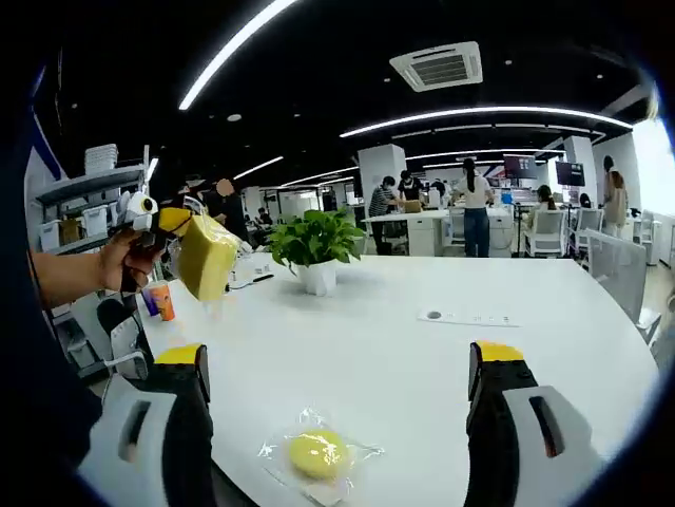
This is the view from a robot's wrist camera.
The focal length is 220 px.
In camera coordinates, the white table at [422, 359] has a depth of 40cm.
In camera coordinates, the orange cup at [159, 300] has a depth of 65cm.
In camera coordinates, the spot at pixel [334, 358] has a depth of 46cm.
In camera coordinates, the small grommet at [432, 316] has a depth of 56cm.
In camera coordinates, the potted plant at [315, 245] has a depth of 70cm.
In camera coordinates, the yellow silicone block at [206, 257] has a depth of 21cm.
